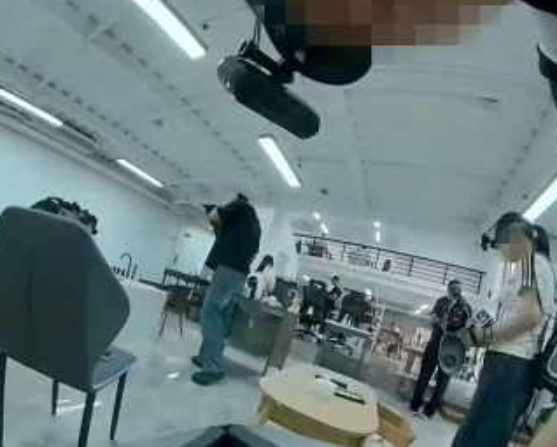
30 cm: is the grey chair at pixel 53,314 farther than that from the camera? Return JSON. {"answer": true}
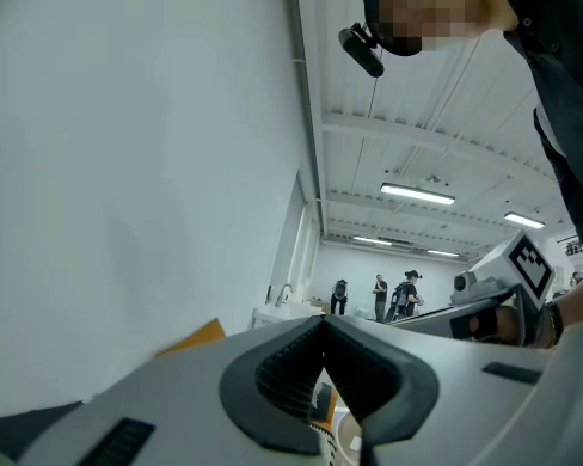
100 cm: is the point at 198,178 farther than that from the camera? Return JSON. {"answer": false}
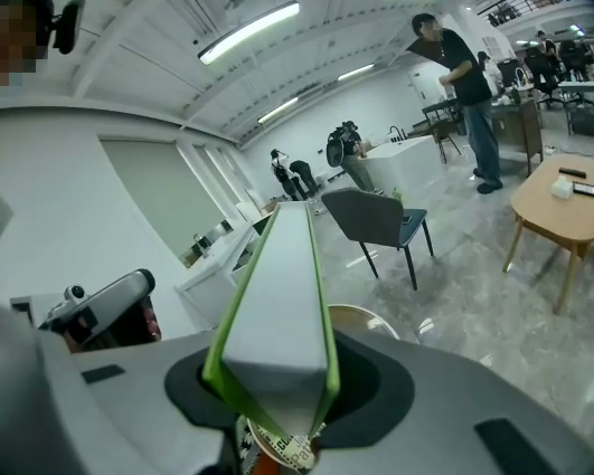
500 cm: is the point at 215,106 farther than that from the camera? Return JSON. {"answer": false}
